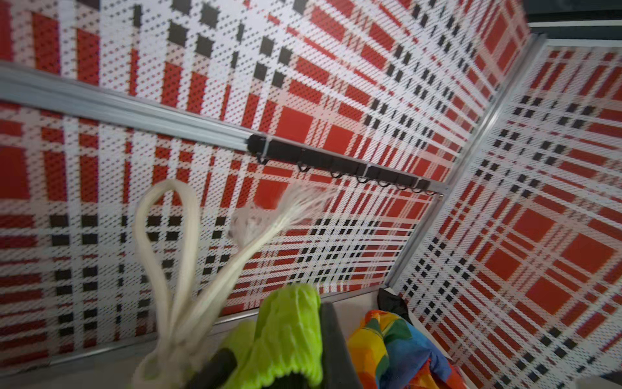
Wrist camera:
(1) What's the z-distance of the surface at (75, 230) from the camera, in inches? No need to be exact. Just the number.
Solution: 13
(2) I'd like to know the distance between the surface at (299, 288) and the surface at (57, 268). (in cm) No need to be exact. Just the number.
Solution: 48
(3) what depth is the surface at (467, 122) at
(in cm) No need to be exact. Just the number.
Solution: 71
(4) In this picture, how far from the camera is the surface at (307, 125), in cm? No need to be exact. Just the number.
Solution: 43
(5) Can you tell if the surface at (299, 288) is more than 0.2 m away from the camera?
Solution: No
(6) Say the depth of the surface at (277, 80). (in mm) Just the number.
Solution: 359
